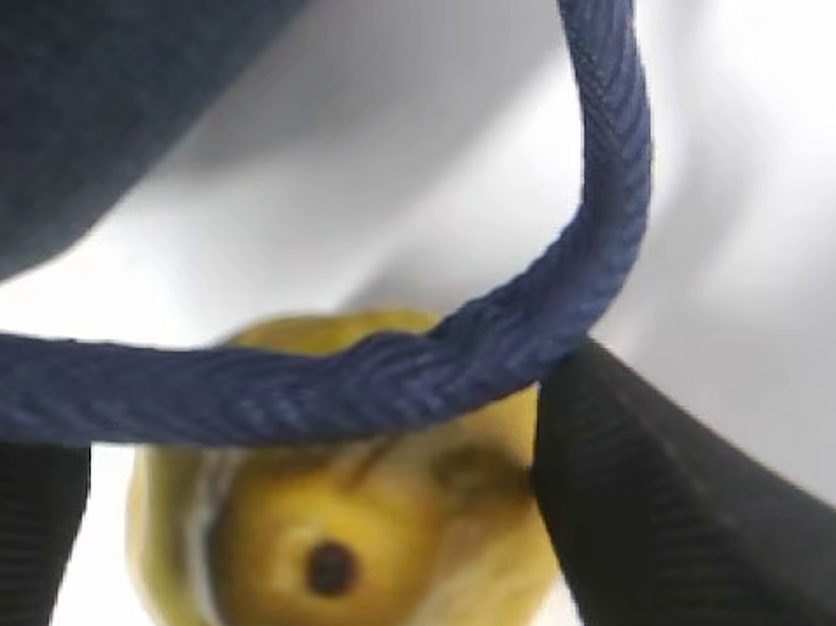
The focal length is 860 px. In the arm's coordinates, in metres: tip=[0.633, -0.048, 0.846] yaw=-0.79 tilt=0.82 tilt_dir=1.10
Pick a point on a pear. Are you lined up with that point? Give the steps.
Pear: at (341, 528)
Going straight down, the gripper lands at: (404, 434)
Offset right in the image ≈ 0.007 m (measured in the arm's xy plane; from this camera angle, the point appears left of the landing spot)
Offset up in the image ≈ -0.017 m
Image right, in the arm's axes = (cos(yaw), sin(yaw)) = (cos(-0.79), sin(-0.79)) = (0.704, -0.710)
Image up, in the arm's axes = (-sin(yaw), cos(yaw)) = (0.710, 0.704)
Move = offset right * image right + offset up * image up = 0.007 * (0.704, -0.710) + (-0.017) * (0.710, 0.704) = (-0.007, -0.017) m
Goal = tip + move = (0.633, -0.048) + (-0.007, -0.017) = (0.626, -0.065) m
Distance to move = sqrt((-0.007)^2 + (-0.017)^2) = 0.018 m
Lined up (within 0.02 m)? 0.018 < 0.02, so yes
